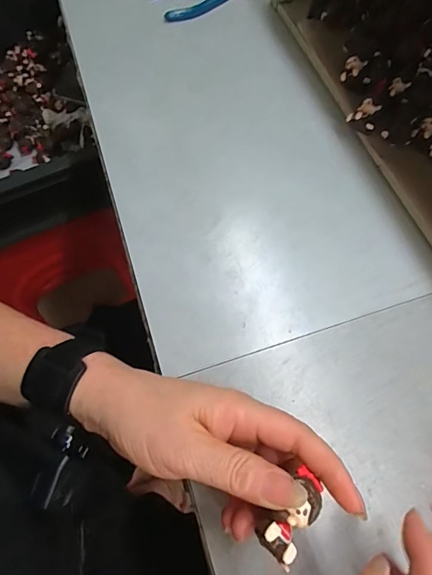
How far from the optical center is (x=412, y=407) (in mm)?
284

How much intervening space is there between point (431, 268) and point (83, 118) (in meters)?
0.517

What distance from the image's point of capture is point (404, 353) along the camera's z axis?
298 millimetres

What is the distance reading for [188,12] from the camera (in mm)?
431

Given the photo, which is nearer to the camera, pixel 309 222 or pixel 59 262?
pixel 309 222

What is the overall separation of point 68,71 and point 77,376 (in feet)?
1.776

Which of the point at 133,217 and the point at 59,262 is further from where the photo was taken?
the point at 59,262

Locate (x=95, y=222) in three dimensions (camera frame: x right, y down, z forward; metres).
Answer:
(-0.191, -0.103, 0.633)

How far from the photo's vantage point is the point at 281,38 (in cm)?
42.2

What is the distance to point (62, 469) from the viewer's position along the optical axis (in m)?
0.233

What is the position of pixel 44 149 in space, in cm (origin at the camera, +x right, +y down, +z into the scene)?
(-26.6, -21.5, 61.4)

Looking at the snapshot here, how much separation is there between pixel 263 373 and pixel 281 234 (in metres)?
0.117

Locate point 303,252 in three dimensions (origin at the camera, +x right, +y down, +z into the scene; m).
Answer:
(0.074, -0.030, 0.330)

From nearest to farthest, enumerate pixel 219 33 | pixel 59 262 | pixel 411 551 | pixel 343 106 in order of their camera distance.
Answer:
pixel 411 551
pixel 343 106
pixel 219 33
pixel 59 262

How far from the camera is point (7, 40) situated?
24.62 inches

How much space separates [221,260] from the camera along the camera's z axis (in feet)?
1.060

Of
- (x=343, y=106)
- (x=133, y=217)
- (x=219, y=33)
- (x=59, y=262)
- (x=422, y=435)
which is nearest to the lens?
(x=422, y=435)

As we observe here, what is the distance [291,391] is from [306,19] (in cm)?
38.0

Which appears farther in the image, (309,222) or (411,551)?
(309,222)

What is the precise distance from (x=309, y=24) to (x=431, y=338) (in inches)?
13.45

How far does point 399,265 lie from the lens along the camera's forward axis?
1.078ft

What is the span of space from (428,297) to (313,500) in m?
0.198

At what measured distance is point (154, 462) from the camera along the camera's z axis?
0.214 m
